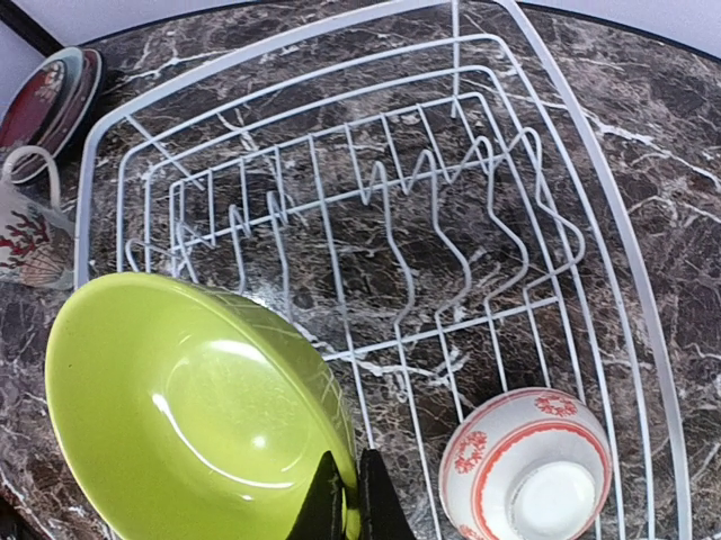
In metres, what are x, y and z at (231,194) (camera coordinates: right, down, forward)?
(-0.103, -0.067, 0.324)

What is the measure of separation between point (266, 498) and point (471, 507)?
0.376ft

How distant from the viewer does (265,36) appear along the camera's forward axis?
0.365 m

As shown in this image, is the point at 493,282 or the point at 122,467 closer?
the point at 122,467

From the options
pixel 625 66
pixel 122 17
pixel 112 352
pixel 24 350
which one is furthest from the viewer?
pixel 122 17

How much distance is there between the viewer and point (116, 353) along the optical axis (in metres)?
0.119

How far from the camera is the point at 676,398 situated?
0.209 metres

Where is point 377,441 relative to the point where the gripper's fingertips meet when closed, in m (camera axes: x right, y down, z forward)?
(0.020, 0.068, 0.160)

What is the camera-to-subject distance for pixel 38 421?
1.058 feet

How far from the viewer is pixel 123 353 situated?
0.121m

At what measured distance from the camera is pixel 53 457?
30.9 centimetres

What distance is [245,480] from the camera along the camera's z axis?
0.133 metres

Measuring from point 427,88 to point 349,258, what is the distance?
0.546ft

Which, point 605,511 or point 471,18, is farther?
point 471,18

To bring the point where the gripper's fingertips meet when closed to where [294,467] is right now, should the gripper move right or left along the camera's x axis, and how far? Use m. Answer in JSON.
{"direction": "left", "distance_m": 0.020}

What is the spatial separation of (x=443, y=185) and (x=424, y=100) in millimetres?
83

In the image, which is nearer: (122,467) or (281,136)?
(122,467)

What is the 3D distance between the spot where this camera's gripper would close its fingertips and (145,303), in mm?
78

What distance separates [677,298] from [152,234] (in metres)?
0.460

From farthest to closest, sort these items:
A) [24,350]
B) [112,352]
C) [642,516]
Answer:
[24,350]
[642,516]
[112,352]

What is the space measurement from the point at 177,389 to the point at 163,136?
1.054 feet

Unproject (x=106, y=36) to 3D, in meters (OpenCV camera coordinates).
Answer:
(-0.408, -0.394, 0.476)

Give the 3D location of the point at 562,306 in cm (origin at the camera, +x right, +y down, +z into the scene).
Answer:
(15.2, 2.5, 24.7)

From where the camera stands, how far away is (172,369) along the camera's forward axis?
5.33 inches

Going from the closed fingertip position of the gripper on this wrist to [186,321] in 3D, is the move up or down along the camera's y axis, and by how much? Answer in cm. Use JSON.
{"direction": "up", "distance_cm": 3.5}

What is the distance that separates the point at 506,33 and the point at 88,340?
0.403m

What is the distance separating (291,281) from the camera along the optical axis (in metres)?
0.293
